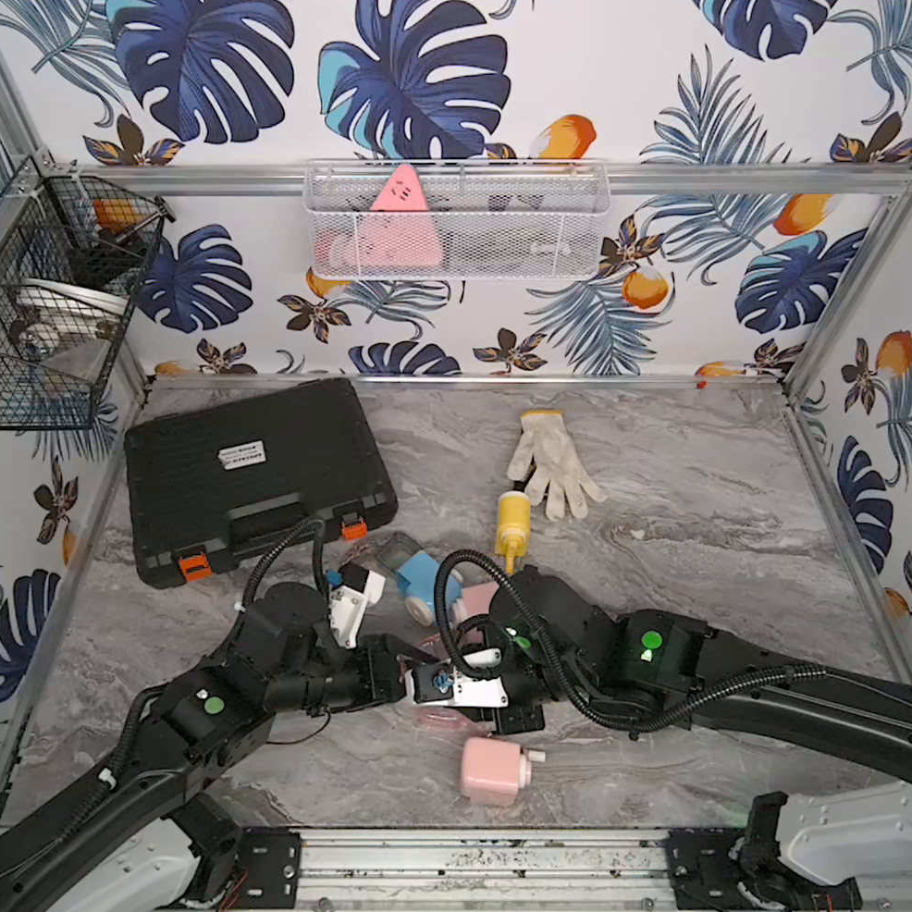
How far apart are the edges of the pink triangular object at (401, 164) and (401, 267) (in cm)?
13.2
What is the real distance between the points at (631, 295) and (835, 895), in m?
0.846
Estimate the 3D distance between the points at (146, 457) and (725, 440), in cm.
93.7
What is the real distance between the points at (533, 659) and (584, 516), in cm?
51.1
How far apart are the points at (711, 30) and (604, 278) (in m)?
0.366
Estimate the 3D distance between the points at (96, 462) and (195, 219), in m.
0.437
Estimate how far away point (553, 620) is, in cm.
54.4
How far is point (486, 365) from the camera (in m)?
1.267
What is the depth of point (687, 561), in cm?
101.4
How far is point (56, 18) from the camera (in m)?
0.811
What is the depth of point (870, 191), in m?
0.976
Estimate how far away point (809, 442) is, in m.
1.213
